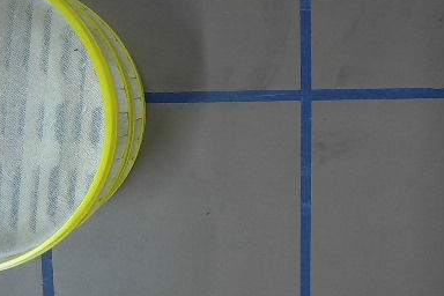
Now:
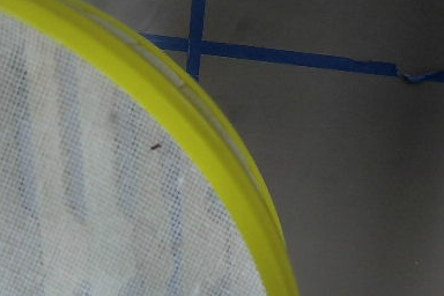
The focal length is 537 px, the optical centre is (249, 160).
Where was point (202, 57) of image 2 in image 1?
[313, 102]
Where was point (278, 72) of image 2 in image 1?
[374, 106]
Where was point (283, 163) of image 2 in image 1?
[388, 181]
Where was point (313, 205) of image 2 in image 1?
[417, 213]
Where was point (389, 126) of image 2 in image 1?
out of view
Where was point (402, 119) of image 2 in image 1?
out of view
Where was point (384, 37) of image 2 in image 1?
out of view
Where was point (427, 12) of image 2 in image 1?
out of view
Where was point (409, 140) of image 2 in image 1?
out of view
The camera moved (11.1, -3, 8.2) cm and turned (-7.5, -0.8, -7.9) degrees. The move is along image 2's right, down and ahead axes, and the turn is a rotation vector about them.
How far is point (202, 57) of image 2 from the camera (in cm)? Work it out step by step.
In image 1: (313, 102)
Lens distortion: small
With the camera's turn undone = (313, 102) rotated by (7.5, 0.8, 7.9) degrees = (335, 40)
Parallax in x = 335 - 202 = 133 px
Pixels from centre = 335 - 249 = 86 px
Depth = (focal length * move right - pixels from centre * move ahead) / parallax = (537 * 11.1 - 86 * 8.2) / 133 = (5960.7 - 705.2) / 133 = 5255.5 / 133 = 39.5 cm
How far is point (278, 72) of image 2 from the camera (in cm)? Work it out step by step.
In image 1: (374, 106)
Lens distortion: small
With the camera's turn undone = (374, 106) rotated by (7.5, 0.8, 7.9) degrees = (396, 52)
Parallax in x = 396 - 278 = 118 px
Pixels from centre = 396 - 249 = 147 px
Depth = (focal length * move right - pixels from centre * move ahead) / parallax = (537 * 11.1 - 147 * 8.2) / 118 = (5960.7 - 1205.4) / 118 = 4755.3 / 118 = 40.3 cm
